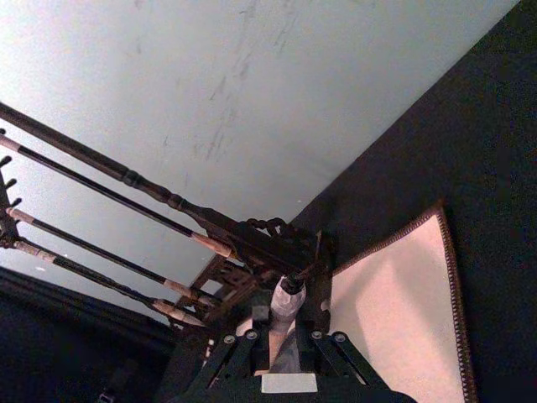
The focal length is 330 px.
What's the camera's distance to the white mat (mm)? 219mm
